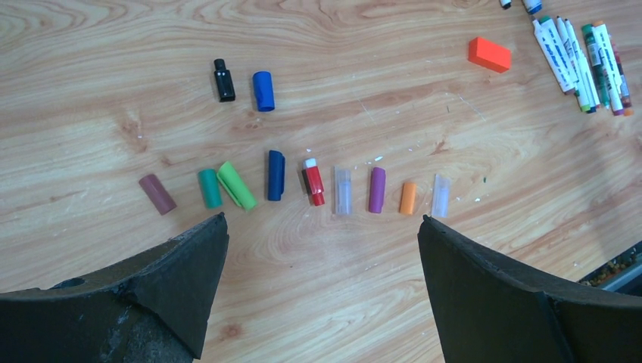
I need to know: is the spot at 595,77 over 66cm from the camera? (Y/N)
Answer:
N
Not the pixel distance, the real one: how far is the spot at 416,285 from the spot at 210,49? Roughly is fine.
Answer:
About 28cm.
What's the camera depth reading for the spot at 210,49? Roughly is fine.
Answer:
I'd estimate 27cm.
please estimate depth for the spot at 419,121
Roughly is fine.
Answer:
34cm or so.
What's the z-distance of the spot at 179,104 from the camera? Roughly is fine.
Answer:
Close to 26cm.
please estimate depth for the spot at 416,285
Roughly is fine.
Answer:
I'd say 31cm.
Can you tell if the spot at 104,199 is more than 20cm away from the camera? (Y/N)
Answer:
Y
